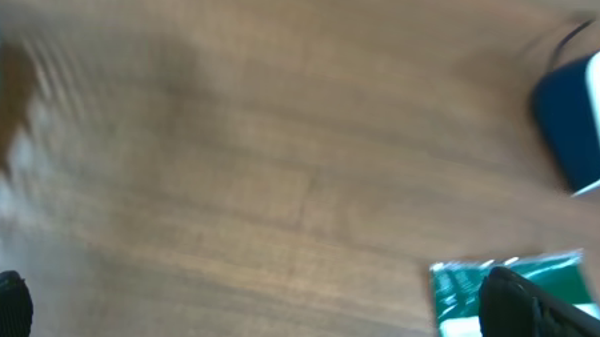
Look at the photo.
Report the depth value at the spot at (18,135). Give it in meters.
0.301 meters or so.
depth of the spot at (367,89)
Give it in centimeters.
I'd estimate 41.3 centimeters.
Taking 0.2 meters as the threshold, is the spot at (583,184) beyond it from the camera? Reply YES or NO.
YES
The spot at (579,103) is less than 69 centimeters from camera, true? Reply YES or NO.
YES
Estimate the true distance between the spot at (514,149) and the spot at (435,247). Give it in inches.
5.6 inches
